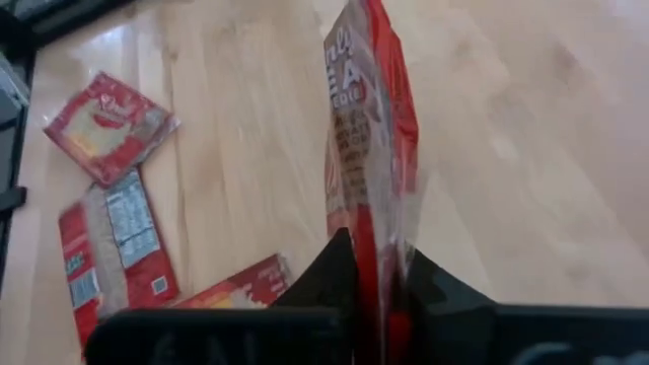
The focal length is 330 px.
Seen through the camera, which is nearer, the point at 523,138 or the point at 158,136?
the point at 523,138

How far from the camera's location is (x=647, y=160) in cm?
22.9

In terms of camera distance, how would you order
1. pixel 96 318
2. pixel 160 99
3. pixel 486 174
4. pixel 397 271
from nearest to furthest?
pixel 397 271 → pixel 486 174 → pixel 96 318 → pixel 160 99

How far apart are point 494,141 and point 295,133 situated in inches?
6.92

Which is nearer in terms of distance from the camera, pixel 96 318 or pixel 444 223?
pixel 444 223

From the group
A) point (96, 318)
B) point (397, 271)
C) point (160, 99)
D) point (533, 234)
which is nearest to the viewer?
point (397, 271)

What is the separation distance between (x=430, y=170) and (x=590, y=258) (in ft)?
0.398

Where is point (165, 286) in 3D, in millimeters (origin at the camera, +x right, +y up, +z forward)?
(-140, -89, 286)

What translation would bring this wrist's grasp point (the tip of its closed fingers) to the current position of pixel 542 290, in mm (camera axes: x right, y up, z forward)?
(135, -53, 109)

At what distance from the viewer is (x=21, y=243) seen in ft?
1.200

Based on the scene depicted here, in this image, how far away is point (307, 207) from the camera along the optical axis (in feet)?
0.944

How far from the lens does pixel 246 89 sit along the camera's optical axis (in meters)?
0.359

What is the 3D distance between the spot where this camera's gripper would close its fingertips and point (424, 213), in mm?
164

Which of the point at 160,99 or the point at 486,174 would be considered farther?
the point at 160,99

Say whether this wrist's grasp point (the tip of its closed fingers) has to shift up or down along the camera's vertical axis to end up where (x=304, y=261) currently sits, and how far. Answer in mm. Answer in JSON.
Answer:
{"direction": "down", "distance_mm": 44}

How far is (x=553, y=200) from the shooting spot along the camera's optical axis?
0.236m

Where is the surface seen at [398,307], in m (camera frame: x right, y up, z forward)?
(0.015, -0.026, 0.069)

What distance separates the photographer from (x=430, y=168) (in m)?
0.270

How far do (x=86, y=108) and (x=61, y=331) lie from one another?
25.4 centimetres

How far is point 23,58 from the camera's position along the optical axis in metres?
0.498

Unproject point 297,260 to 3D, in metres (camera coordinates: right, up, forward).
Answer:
(-0.023, -0.063, 0.273)

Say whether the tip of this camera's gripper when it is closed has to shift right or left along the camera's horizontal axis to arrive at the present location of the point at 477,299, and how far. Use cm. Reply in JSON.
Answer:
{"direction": "right", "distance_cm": 1.8}

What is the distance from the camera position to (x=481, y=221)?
0.245 metres

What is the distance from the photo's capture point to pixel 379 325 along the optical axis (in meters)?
0.073

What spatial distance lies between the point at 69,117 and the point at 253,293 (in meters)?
0.344

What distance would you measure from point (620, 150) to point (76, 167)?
533 millimetres

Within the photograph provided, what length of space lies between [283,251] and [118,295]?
15.9 centimetres
